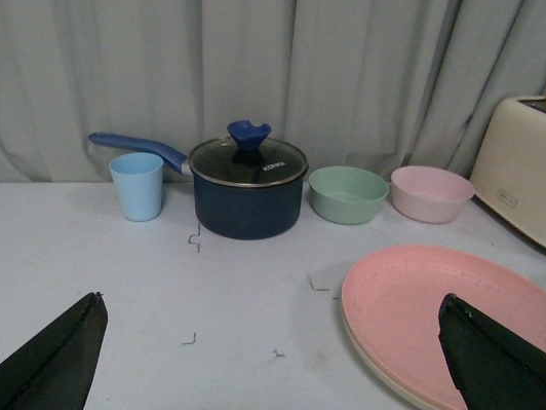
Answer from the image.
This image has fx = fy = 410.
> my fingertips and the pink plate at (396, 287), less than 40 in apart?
Yes
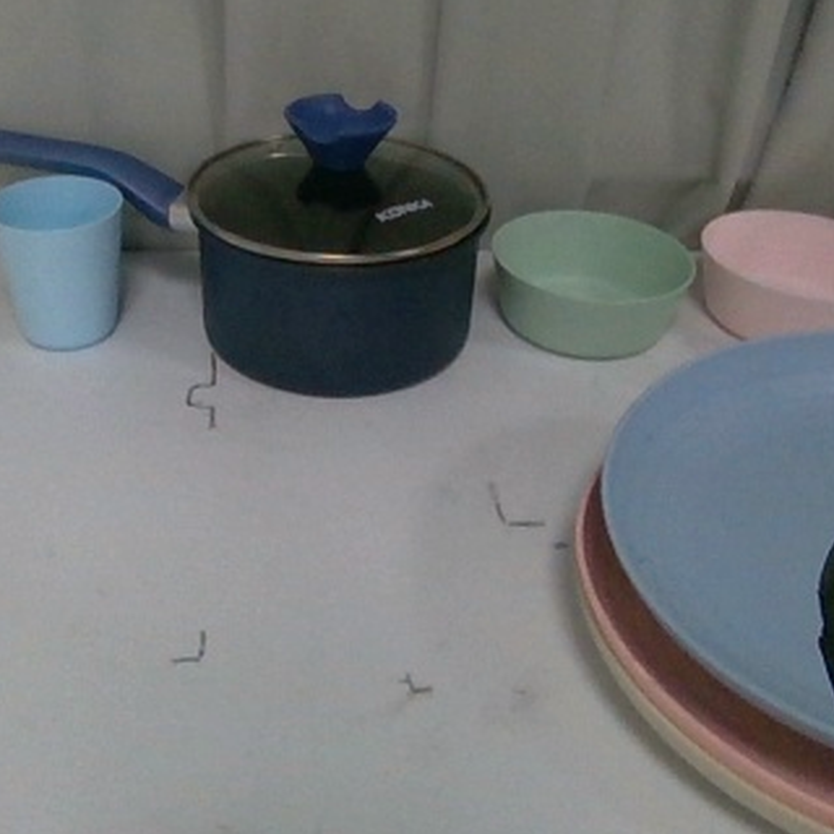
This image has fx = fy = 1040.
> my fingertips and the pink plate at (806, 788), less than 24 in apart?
Yes
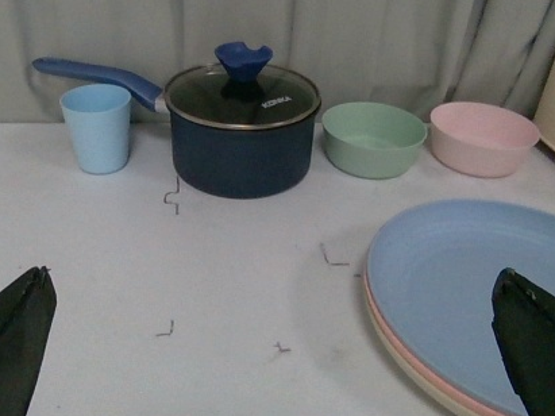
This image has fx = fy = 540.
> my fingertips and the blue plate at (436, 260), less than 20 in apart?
Yes
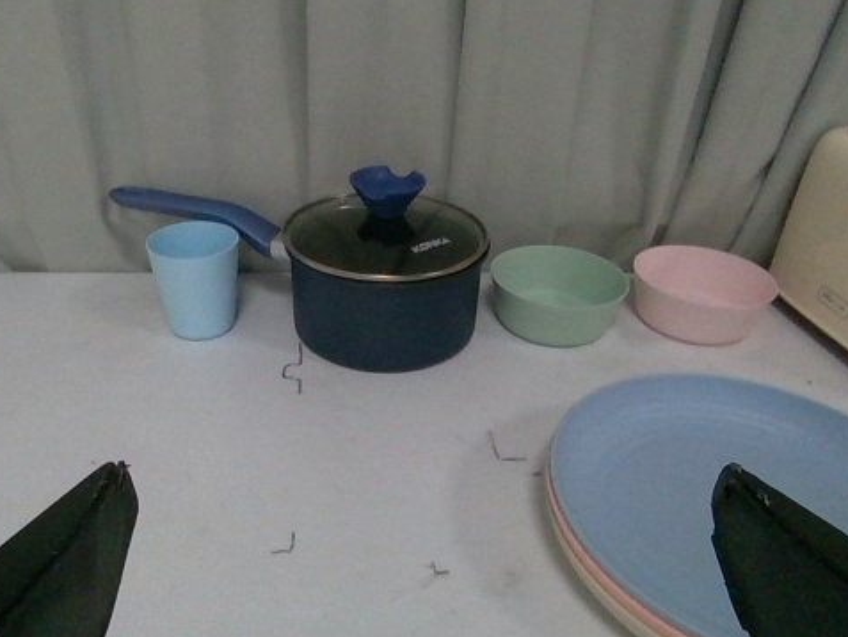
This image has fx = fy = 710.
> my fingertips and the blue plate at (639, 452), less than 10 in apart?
No
